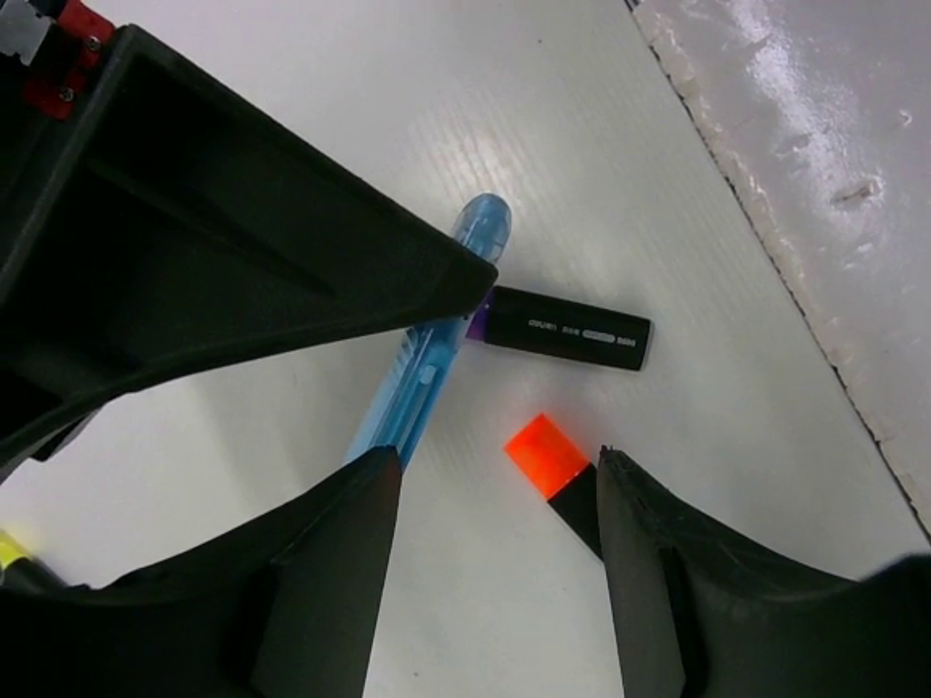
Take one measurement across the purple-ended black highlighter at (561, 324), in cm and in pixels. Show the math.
Real span: about 2.6 cm
Edge pixels: (555, 356), (566, 299)
Span in pixels = sqrt((566 - 555)^2 + (356 - 299)^2) = 58 px
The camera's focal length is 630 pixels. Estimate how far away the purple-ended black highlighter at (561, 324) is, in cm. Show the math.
Depth = focal length * real span / span in pixels = 630 * 2.6 / 58 = 28.2 cm
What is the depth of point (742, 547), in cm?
8.8
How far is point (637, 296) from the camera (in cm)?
28.5
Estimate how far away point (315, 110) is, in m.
0.322
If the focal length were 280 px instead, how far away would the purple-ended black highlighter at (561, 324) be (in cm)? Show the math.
Depth = focal length * real span / span in pixels = 280 * 2.6 / 58 = 12.6 cm
